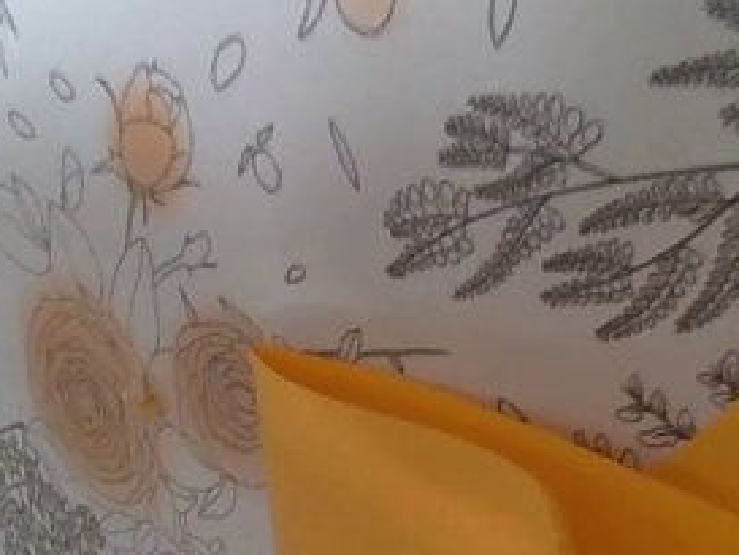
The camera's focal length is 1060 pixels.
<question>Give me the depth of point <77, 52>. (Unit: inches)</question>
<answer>approx. 6.3 inches</answer>
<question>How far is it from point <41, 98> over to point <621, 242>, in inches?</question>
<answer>approx. 4.1 inches</answer>
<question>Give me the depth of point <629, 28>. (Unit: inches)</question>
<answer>approx. 3.9 inches</answer>
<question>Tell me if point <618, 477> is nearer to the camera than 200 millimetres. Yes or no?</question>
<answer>yes</answer>
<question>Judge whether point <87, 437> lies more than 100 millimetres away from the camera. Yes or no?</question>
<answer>yes</answer>
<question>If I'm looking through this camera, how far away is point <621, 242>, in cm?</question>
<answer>approx. 10.4 centimetres</answer>
